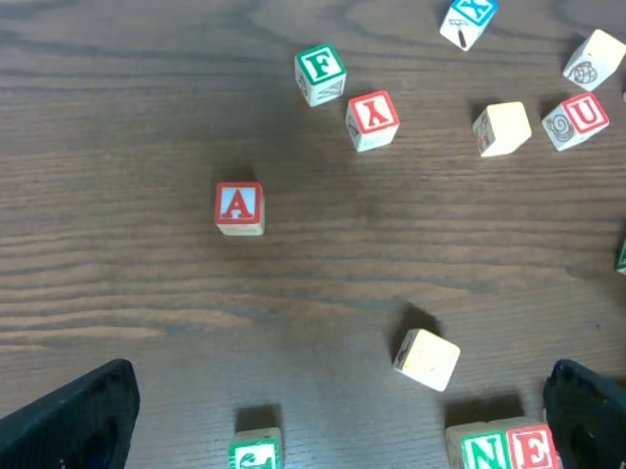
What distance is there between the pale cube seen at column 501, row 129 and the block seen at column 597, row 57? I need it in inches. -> 4.4 inches
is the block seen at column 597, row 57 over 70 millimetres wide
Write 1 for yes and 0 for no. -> 0
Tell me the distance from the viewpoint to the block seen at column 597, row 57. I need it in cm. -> 34.1 centimetres
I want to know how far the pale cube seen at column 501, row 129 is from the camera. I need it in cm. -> 31.6 centimetres
